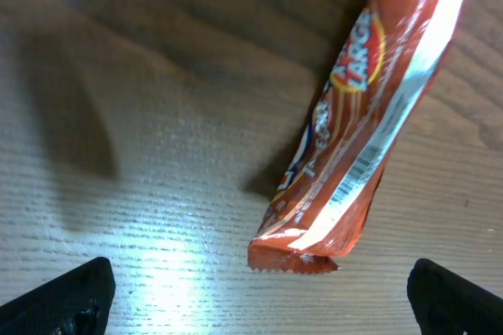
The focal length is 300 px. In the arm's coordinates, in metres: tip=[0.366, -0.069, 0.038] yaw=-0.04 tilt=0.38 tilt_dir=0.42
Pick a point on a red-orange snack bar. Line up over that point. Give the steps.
Red-orange snack bar: at (391, 56)
Going straight down, the gripper lands at: (223, 212)
Offset right in the image ≈ 0.059 m
Offset up in the image ≈ 0.067 m
Image right, in the arm's axes = (cos(yaw), sin(yaw)) = (cos(-0.04), sin(-0.04)) = (0.999, -0.040)
Image up, in the arm's axes = (-sin(yaw), cos(yaw)) = (0.040, 0.999)
Move = offset right × image right + offset up × image up = 0.059 × (0.999, -0.040) + 0.067 × (0.040, 0.999) = (0.062, 0.065) m
New position = tip + move = (0.366, -0.069) + (0.062, 0.065) = (0.428, -0.004) m
Length of the move = √(0.062² + 0.065²) = 0.090 m
Lined up already (within 0.02 m)? 0.090 ≥ 0.02, so no
